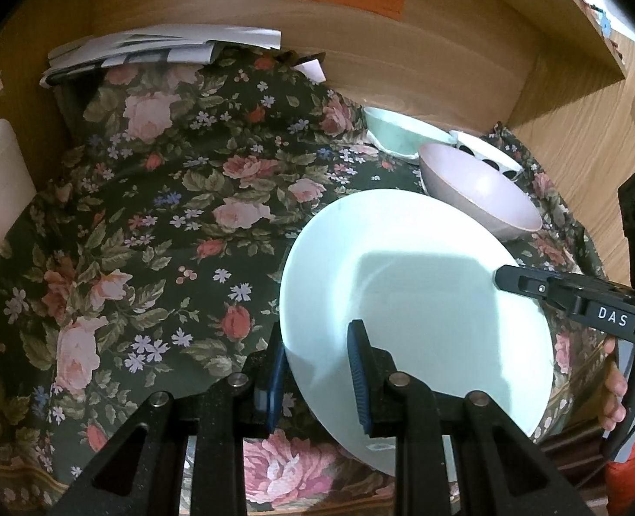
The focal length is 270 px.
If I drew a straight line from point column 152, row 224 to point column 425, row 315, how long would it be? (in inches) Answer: roughly 8.2 in
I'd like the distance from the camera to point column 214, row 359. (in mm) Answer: roughly 127 mm
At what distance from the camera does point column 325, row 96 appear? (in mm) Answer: roughly 287 mm
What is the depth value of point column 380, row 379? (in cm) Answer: roughly 8.0 cm
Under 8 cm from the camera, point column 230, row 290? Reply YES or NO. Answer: NO
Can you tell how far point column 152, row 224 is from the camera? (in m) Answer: roughly 0.183 m
